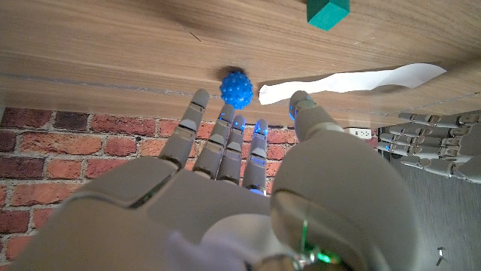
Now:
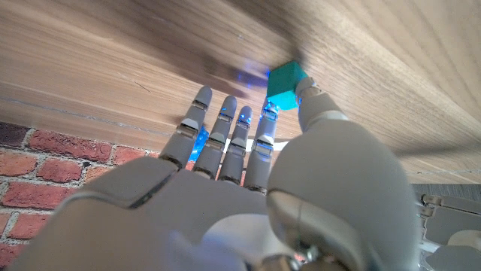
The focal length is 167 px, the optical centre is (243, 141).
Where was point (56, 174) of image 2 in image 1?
[118, 149]
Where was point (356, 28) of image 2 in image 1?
out of view
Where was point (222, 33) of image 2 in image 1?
out of view
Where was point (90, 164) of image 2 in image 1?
[141, 138]
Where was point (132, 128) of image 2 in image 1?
[176, 94]
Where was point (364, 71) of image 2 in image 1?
out of view
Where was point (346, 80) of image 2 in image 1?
out of view
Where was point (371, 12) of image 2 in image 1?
out of view
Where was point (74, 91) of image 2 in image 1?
[133, 58]
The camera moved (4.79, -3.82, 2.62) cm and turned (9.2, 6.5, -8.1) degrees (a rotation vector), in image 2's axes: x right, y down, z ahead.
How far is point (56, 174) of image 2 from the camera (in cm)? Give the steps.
In image 1: (118, 149)
Lens distortion: small
Without the rotation = (118, 149) rotated by (-9.2, -6.5, 8.1) degrees = (82, 157)
Disparity in x = 82 − 56 = 26 px
Pixels from centre = 82 − 243 = -161 px
Depth = (focal length × move right − pixels from centre × move ahead) ÷ disparity = (167 × 4.79 − (-161) × 2.62) ÷ 26 = (799.93 − (-421.82)) ÷ 26 = 1221.75 ÷ 26 = 47.0 cm
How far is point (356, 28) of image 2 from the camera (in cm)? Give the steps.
In image 1: out of view, so can't triangulate
Depth ≈ 10.4 cm
